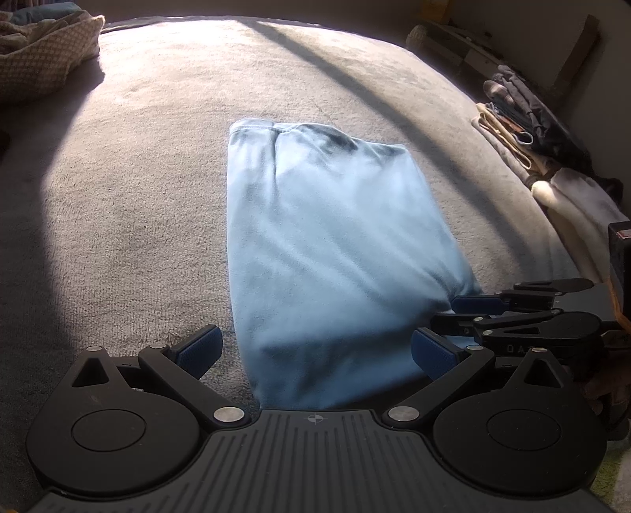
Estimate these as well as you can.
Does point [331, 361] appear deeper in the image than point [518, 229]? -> No.
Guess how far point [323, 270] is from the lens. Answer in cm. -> 22.9 centimetres or so.
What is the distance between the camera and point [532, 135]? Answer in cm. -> Looks like 44.3 centimetres.
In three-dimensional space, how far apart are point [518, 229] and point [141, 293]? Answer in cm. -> About 49.2 centimetres apart.
